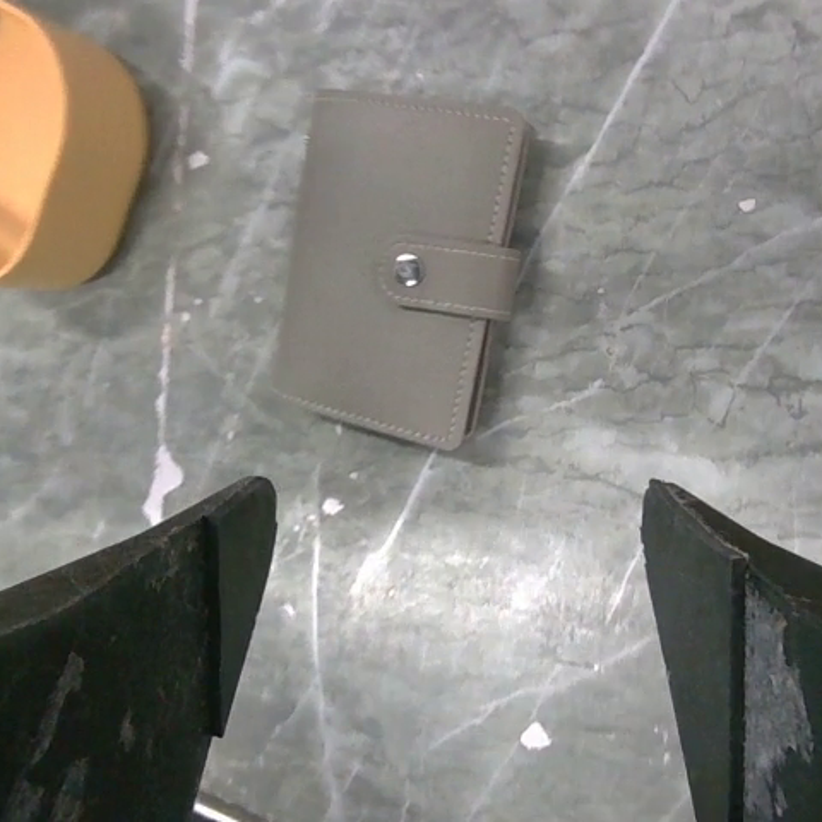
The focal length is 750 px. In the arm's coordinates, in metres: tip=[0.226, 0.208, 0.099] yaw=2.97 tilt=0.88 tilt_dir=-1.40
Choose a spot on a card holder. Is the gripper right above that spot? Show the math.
Card holder: pixel (405, 261)
Going straight down, the gripper lands at: (583, 451)
Gap right in the image ≈ -0.050 m
Gap up in the image ≈ 0.059 m
Image right, in the arm's axes = (cos(yaw), sin(yaw)) = (cos(2.97), sin(2.97)) = (-0.985, 0.171)
Image up, in the arm's axes = (-sin(yaw), cos(yaw)) = (-0.171, -0.985)
Move = gap right × image right + gap up × image up = -0.050 × (-0.985, 0.171) + 0.059 × (-0.171, -0.985) = (0.039, -0.067) m
New position = tip + move = (0.226, 0.208) + (0.039, -0.067) = (0.265, 0.141) m
Length of the move = √(0.039² + (-0.067)²) = 0.078 m
Lined up (within 0.02 m)? 0.078 ≥ 0.02, so no
